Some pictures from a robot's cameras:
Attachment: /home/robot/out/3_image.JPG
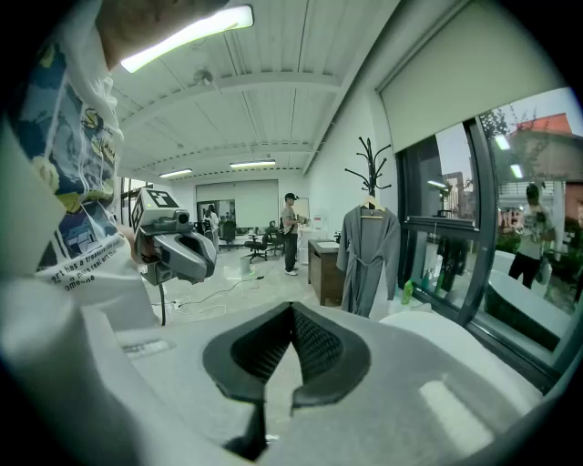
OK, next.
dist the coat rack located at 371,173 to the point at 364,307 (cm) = 100
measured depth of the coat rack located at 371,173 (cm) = 89
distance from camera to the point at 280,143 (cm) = 302
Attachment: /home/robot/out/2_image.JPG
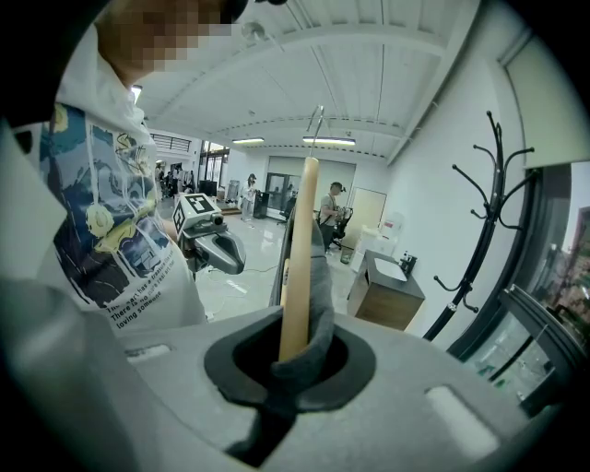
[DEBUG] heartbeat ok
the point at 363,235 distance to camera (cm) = 267
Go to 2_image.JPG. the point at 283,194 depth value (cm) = 500
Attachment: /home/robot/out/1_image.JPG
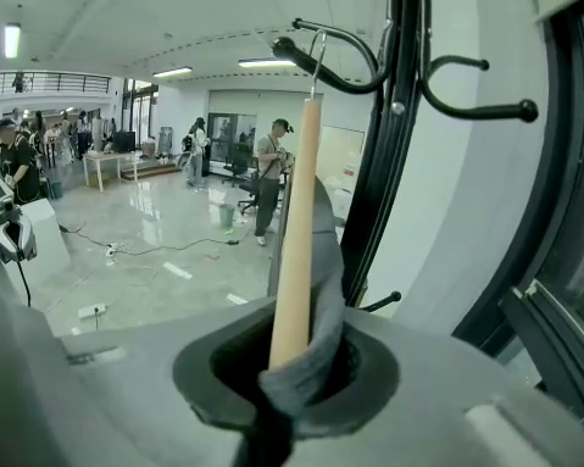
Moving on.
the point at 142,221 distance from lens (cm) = 221
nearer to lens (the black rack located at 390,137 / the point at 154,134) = black rack located at 390,137
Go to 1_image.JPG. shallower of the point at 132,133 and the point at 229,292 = point at 229,292
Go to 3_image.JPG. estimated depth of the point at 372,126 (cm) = 106
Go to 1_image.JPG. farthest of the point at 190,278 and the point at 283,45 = point at 190,278
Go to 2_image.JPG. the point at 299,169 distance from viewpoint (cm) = 460
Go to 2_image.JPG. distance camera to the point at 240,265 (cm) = 28
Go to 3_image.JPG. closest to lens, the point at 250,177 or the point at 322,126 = point at 322,126
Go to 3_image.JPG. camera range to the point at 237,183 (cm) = 463
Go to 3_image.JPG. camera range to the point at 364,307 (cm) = 88
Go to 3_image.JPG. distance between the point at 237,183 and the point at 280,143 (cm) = 237
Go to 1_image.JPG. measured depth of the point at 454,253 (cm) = 35
